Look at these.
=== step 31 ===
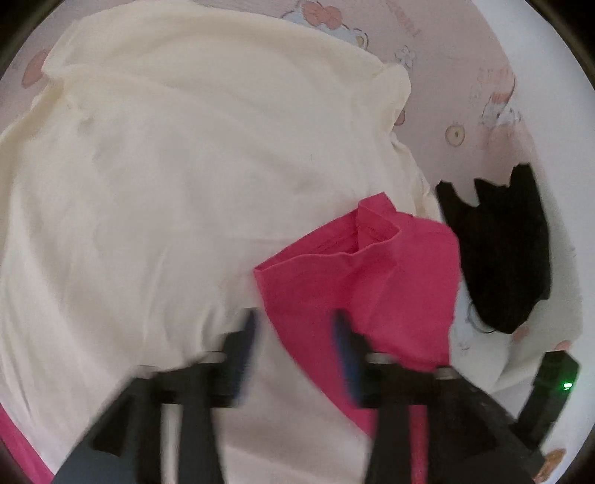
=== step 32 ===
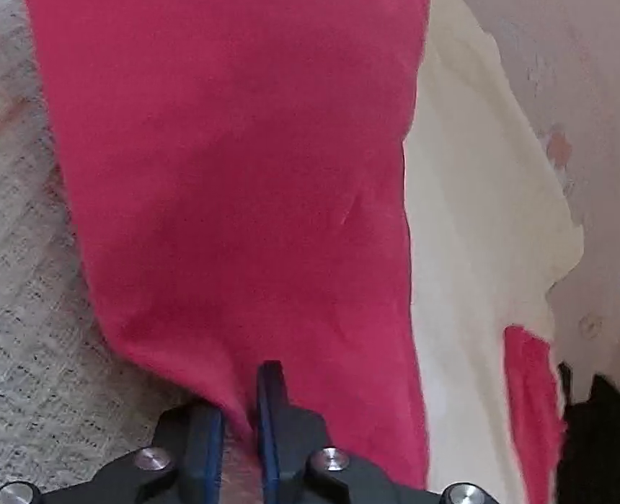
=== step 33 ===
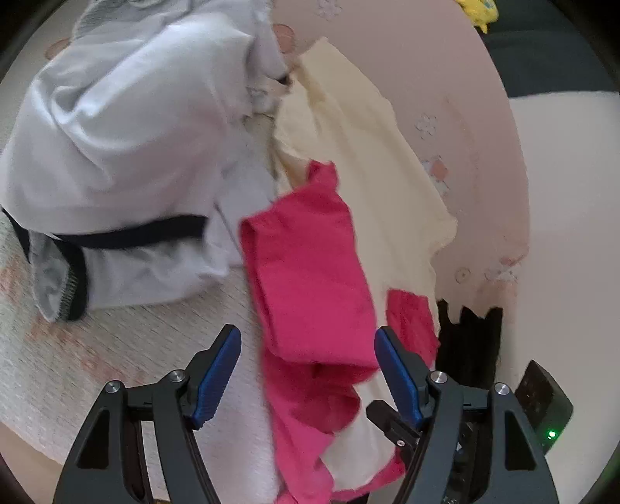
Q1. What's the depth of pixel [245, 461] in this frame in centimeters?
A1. 11.9cm

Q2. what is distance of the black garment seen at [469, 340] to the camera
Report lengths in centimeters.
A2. 46.7cm

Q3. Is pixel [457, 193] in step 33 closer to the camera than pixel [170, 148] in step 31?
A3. no

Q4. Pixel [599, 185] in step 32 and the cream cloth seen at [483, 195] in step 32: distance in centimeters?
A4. 33.6cm

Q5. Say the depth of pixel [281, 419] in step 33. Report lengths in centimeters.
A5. 14.6cm

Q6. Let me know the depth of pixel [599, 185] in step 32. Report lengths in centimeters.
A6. 61.1cm

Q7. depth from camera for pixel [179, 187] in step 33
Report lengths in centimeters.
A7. 11.2cm

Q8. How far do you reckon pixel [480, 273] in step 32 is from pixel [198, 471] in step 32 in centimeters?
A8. 35.4cm

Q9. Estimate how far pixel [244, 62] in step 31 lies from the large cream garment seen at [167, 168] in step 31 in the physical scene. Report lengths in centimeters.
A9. 14.6cm

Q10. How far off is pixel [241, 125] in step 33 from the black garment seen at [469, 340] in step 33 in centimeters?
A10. 62.4cm

